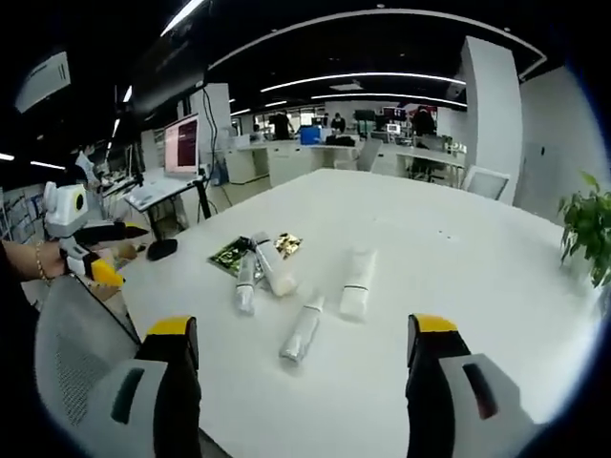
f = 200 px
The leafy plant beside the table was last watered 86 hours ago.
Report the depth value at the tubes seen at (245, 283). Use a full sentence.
The camera's distance to the tubes seen at (245, 283) comes out to 317 mm.

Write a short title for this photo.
Items on a white office table

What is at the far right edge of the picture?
It is a plant with green leaves.

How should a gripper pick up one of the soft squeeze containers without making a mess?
Grip it gently around the body with its cap closed, so the contents aren't squeezed out.

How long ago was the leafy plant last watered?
It was last watered 86 hours ago.

